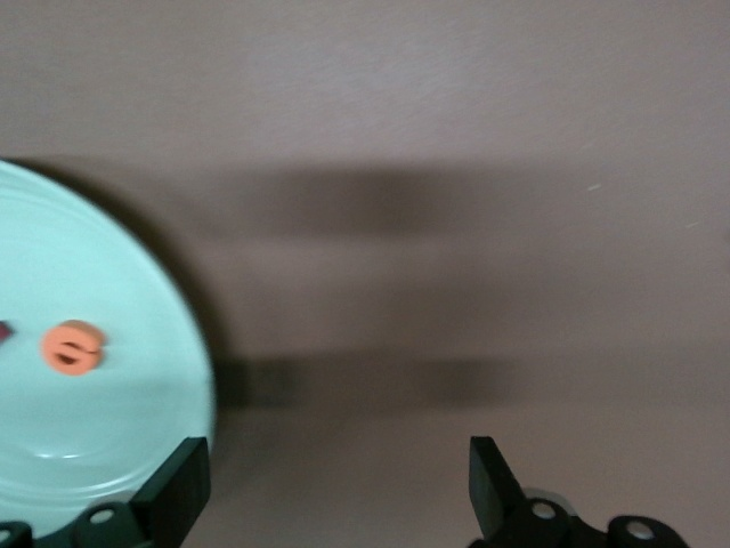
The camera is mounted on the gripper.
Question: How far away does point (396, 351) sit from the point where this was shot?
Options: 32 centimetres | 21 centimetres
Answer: 21 centimetres

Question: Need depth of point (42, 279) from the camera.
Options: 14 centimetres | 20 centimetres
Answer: 20 centimetres

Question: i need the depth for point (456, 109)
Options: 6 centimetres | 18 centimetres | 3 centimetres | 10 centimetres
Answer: 18 centimetres

